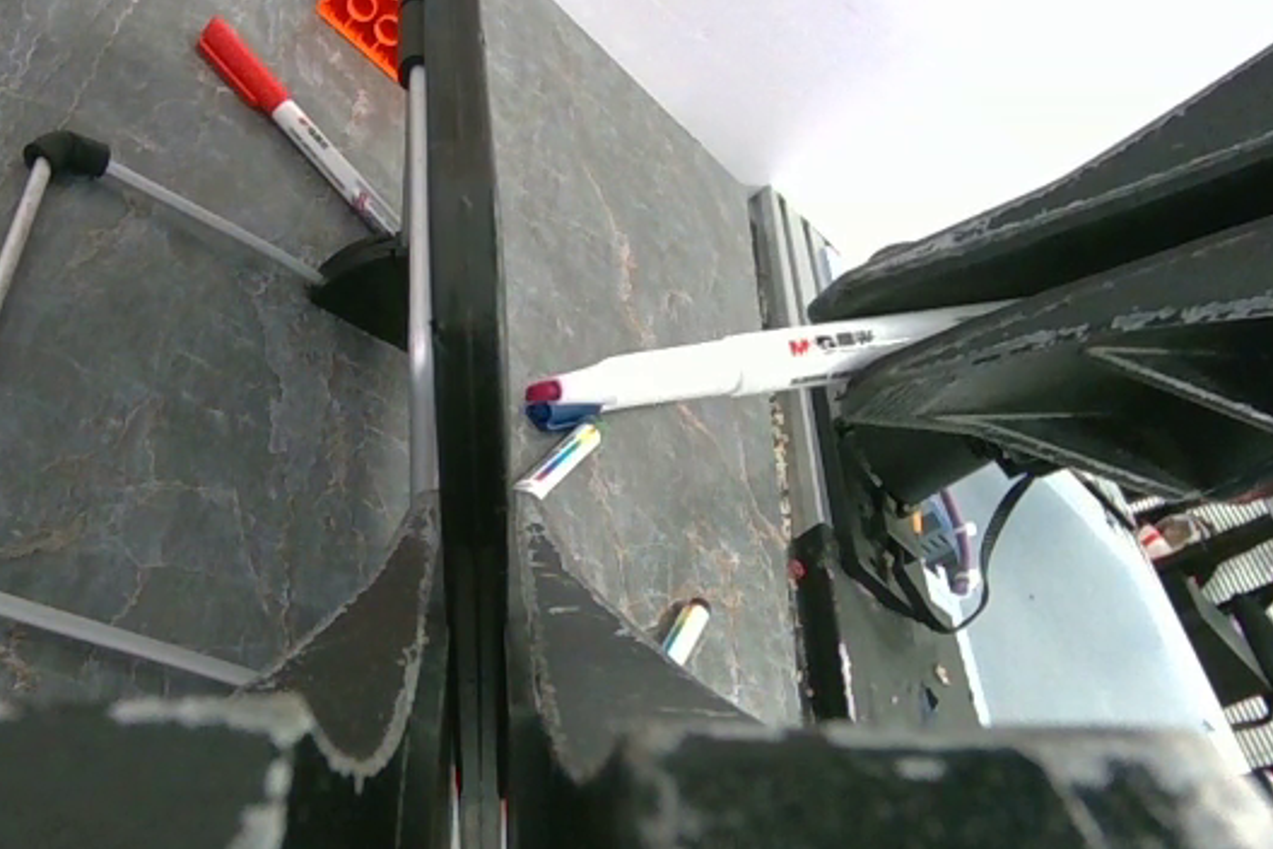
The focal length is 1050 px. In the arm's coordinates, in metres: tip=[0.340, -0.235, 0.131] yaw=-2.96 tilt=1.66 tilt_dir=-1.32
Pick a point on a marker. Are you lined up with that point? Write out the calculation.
Marker: at (220, 44)
Spot straight below the gripper: (117, 808)
Offset right in the picture ≈ -0.039 m, ignoring height (the point only appears right of the landing spot because of the viewpoint)
Offset up in the picture ≈ 0.277 m
Picture right, in the arm's axes = (cos(yaw), sin(yaw)) = (cos(-2.96), sin(-2.96)) = (-0.984, -0.181)
Picture up, in the arm's axes = (-sin(yaw), cos(yaw)) = (0.181, -0.984)
Move = offset right · picture right + offset up · picture up = -0.039 · (-0.984, -0.181) + 0.277 · (0.181, -0.984) = (0.089, -0.266) m
Target = tip + move = (0.340, -0.235) + (0.089, -0.266) = (0.429, -0.501) m
Length of the move = √(0.089² + (-0.266)²) = 0.280 m
Lined up (within 0.02 m)? 0.280 ≥ 0.02, so no
